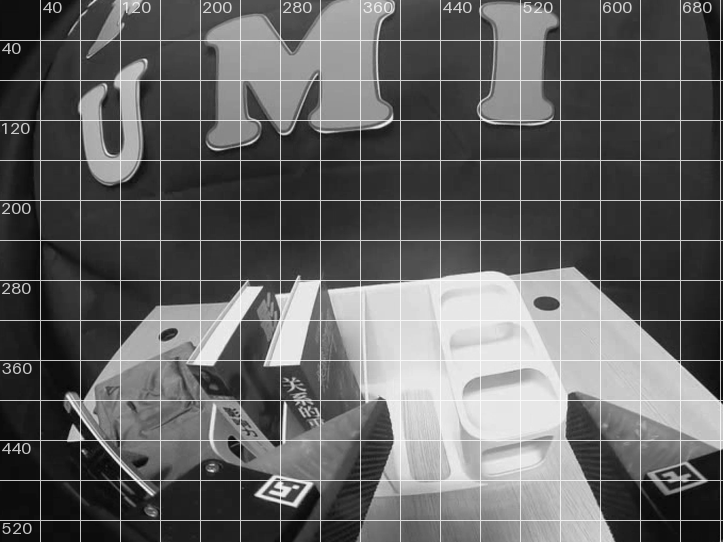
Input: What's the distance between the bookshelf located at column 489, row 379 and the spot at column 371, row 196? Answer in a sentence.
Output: A string stretched from the bookshelf located at column 489, row 379 to the spot at column 371, row 196 would measure 43.7 cm.
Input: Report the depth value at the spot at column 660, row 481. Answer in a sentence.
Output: The spot at column 660, row 481 appears at a camera distance of 4.5 cm.
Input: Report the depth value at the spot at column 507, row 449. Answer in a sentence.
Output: The range from the camera to the spot at column 507, row 449 is 24.7 cm.
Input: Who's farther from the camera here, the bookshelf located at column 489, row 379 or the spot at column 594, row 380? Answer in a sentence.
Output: Of the bookshelf located at column 489, row 379 and the spot at column 594, row 380, the one with the larger depth is the spot at column 594, row 380.
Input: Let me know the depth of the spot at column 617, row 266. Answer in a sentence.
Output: The spot at column 617, row 266 has a depth from the camera of 64.7 cm.
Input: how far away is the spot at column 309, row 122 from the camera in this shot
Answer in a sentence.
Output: Along the camera's viewing axis, the spot at column 309, row 122 is 53.9 cm out.
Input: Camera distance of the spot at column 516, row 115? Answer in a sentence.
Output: In camera coordinates, the spot at column 516, row 115 has a depth of 50.0 cm.
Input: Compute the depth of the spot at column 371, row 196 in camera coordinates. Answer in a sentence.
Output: The camera is separated from the spot at column 371, row 196 by 61.3 cm.
